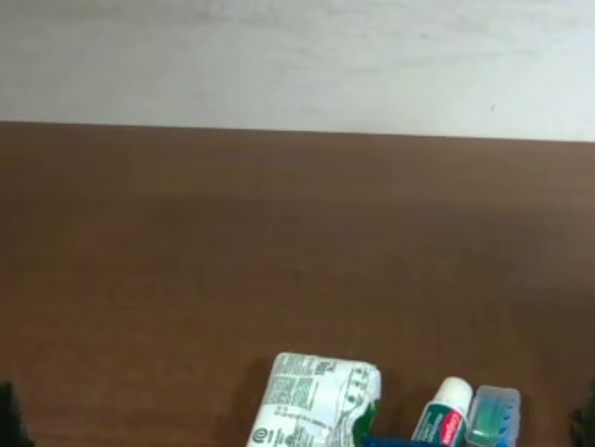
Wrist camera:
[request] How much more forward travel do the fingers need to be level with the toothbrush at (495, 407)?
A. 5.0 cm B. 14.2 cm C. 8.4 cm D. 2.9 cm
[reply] B
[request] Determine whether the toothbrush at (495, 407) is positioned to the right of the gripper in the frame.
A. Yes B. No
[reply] A
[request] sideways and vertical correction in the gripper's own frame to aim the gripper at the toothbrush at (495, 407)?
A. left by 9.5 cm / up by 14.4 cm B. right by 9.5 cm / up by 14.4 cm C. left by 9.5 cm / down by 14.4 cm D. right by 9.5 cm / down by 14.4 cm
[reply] D
